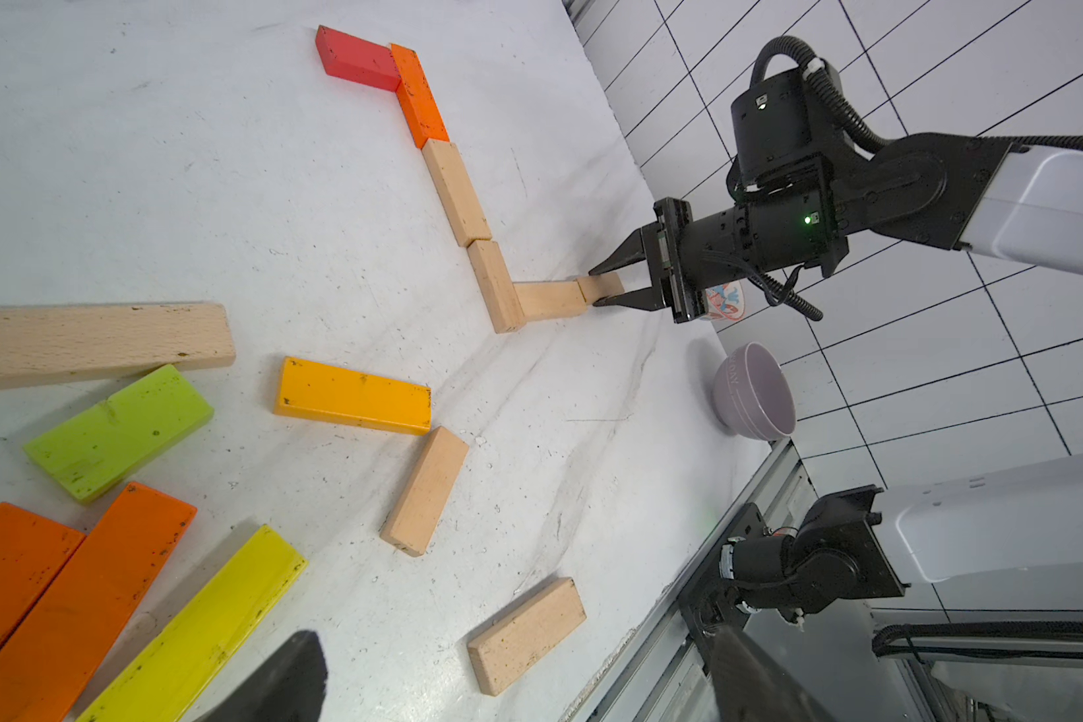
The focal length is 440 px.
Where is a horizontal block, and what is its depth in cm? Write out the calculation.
Pixel: (83, 342)
Edge pixels: (100, 306), (107, 377)
Apparent size = sqrt((107 - 100)^2 + (377 - 306)^2) = 71 px
True size ≈ 3.1 cm
Distance from the camera = focal length * true size / apparent size = 440 * 3.1 / 71 = 19.2 cm
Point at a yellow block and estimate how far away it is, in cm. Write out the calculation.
Pixel: (136, 711)
Edge pixels: (168, 624), (218, 671)
Apparent size = sqrt((218 - 168)^2 + (671 - 624)^2) = 69 px
True size ≈ 2.8 cm
Distance from the camera = focal length * true size / apparent size = 440 * 2.8 / 69 = 17.9 cm
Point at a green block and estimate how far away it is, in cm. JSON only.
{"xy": [118, 435], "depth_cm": 19.5}
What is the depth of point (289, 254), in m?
0.283
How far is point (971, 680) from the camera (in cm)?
65.2
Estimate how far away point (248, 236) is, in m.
0.270
